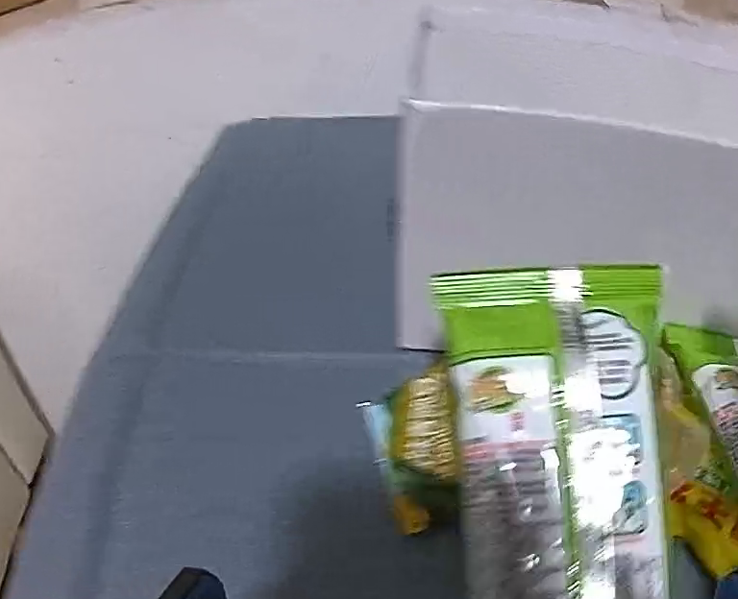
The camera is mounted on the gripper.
- When you look at this photo, can you tell me which of the two, the long green-and-white packet near (564,486) or the blue-grey desk near (257,351), is positioned farther away from the camera that took it? Return JSON.
- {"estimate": "blue-grey desk"}
- When you look at this photo, can you tell me which of the two, the spot at pixel (145,469) or the spot at pixel (712,526), is positioned farther away from the camera that took it? Return JSON.
- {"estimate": "spot at pixel (145,469)"}
- When you look at this photo, can you tell me which of the two, the spot at pixel (186,396) or the spot at pixel (498,280), is positioned farther away from the camera that took it? Return JSON.
- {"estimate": "spot at pixel (186,396)"}
